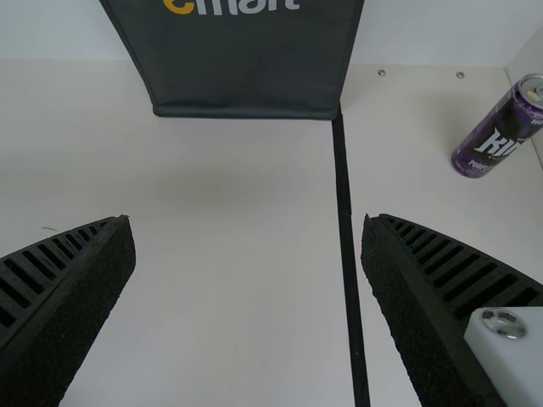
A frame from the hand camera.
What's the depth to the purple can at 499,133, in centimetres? 41.4 centimetres
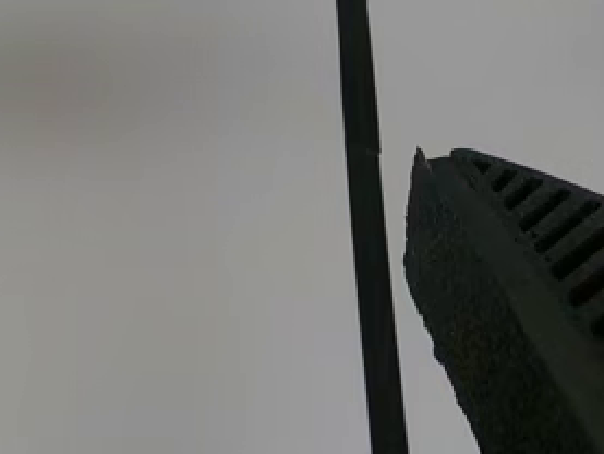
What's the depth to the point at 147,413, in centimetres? 41.9 centimetres
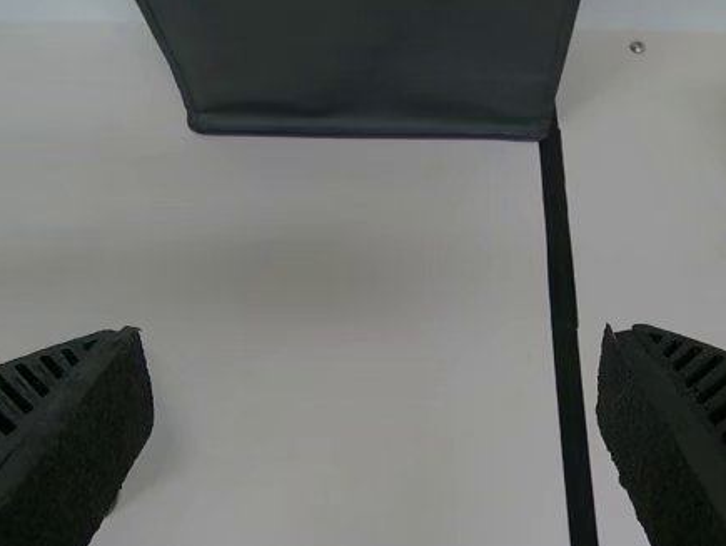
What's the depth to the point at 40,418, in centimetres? 9.0 centimetres
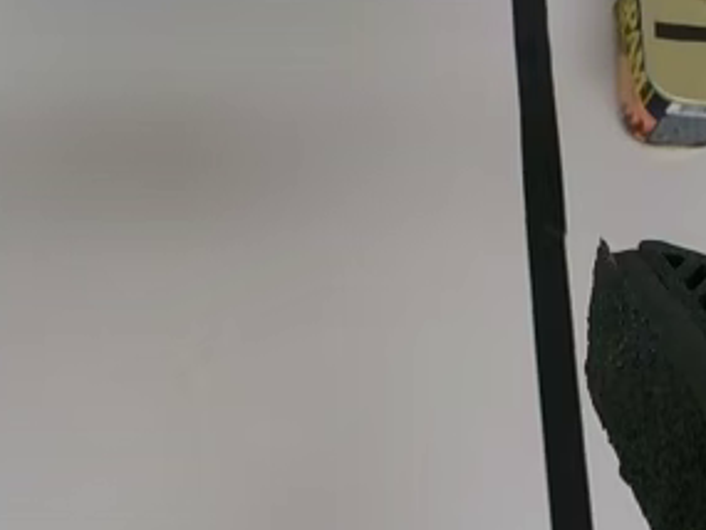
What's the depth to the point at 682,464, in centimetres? 9.1 centimetres
